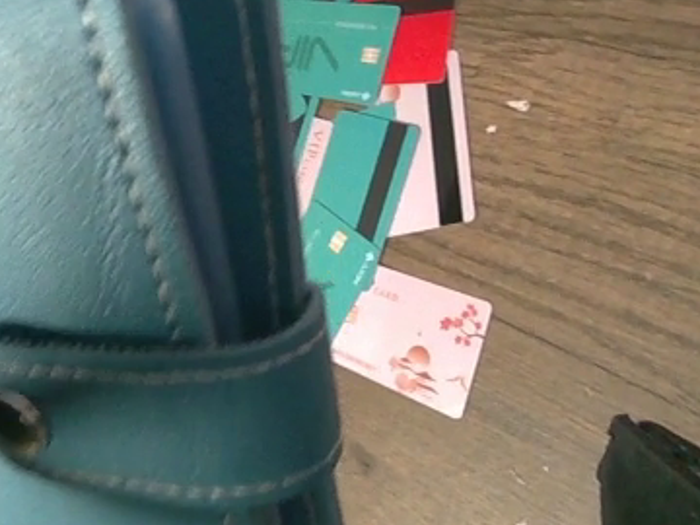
Q: What depth would a depth sensor at the camera report for pixel (210, 343)? I need it in cm. Answer in JSON.
A: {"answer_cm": 8.4}
Q: How far is pixel (638, 317) from pixel (249, 350)? I need it in cm. Answer in JSON.
A: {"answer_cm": 25.7}
Q: For this image, determine the depth of the holder at (35, 212). I need it in cm. Answer in JSON.
A: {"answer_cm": 7.8}
Q: What is the depth value of pixel (156, 436)? I need it in cm. Answer in JSON.
A: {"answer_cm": 8.8}
